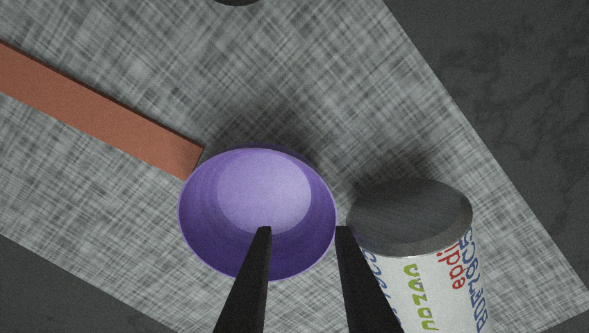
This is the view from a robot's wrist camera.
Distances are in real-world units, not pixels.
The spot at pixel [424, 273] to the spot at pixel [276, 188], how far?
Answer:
3.7 inches.
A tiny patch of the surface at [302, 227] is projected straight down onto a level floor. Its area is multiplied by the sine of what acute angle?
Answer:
42 degrees.
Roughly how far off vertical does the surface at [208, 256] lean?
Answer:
2 degrees.
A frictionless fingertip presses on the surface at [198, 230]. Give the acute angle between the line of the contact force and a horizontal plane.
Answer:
12 degrees.
